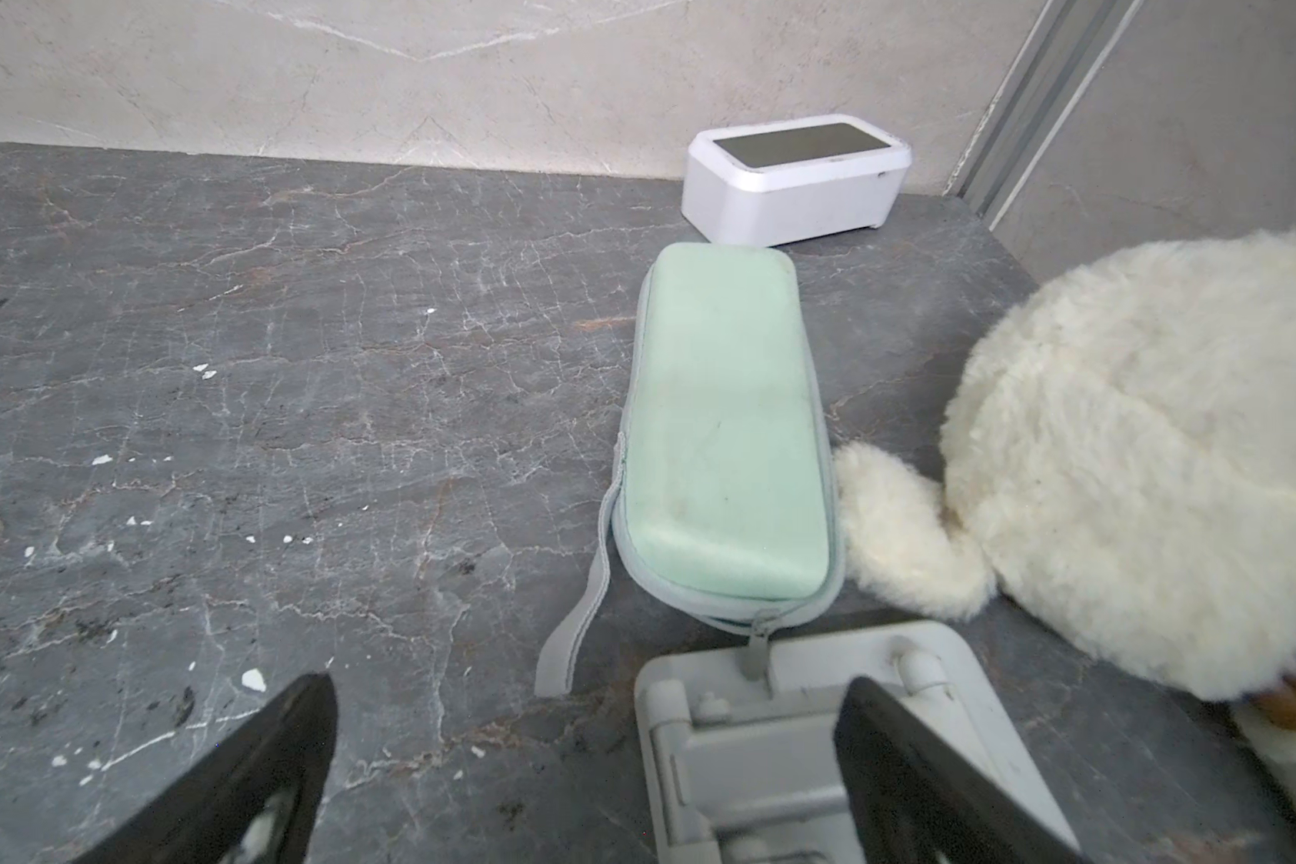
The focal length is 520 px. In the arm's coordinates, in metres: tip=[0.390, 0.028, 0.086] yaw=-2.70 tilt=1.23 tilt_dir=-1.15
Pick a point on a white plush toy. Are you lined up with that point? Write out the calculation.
White plush toy: at (1161, 461)
Going straight down, the gripper lands at: (575, 780)
Offset right in the picture ≈ 0.152 m
Offset up in the picture ≈ 0.052 m
Picture right, in the arm's axes = (cos(yaw), sin(yaw)) = (cos(-2.70), sin(-2.70)) = (-0.904, -0.427)
Picture up, in the arm's axes = (-sin(yaw), cos(yaw)) = (0.427, -0.904)
Move = offset right × picture right + offset up × picture up = 0.152 × (-0.904, -0.427) + 0.052 × (0.427, -0.904) = (-0.115, -0.112) m
Target = tip + move = (0.390, 0.028) + (-0.115, -0.112) = (0.275, -0.084) m
Length of the move = √((-0.115)² + (-0.112)²) = 0.161 m
Lined up (within 0.02 m)? 0.161 ≥ 0.02, so no
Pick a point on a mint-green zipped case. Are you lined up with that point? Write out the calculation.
Mint-green zipped case: at (721, 435)
Going straight down, the gripper lands at: (575, 780)
Offset right in the picture ≈ 0.051 m
Offset up in the picture ≈ 0.091 m
Picture right, in the arm's axes = (cos(yaw), sin(yaw)) = (cos(-2.70), sin(-2.70)) = (-0.904, -0.427)
Picture up, in the arm's axes = (-sin(yaw), cos(yaw)) = (0.427, -0.904)
Move = offset right × picture right + offset up × picture up = 0.051 × (-0.904, -0.427) + 0.091 × (0.427, -0.904) = (-0.007, -0.104) m
Target = tip + move = (0.390, 0.028) + (-0.007, -0.104) = (0.383, -0.076) m
Length of the move = √((-0.007)² + (-0.104)²) = 0.104 m
Lined up (within 0.02 m)? 0.104 ≥ 0.02, so no
